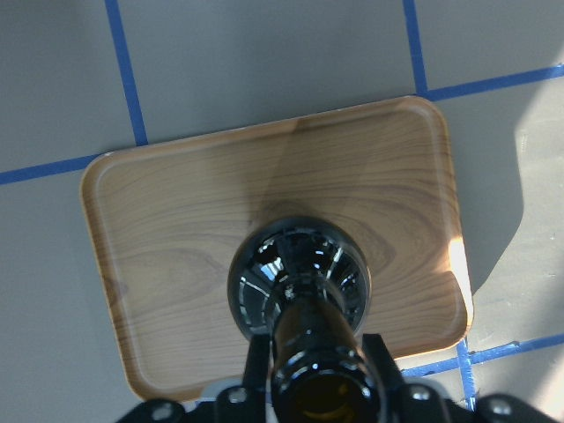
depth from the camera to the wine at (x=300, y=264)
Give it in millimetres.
approximately 195 mm

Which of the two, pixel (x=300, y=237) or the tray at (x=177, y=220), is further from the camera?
the tray at (x=177, y=220)

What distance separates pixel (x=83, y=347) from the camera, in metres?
approximately 0.361 m

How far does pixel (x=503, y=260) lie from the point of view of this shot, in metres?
approximately 0.370 m

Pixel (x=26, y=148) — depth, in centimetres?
approximately 34.3 cm

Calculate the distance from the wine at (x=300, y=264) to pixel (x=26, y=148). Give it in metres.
approximately 0.280 m

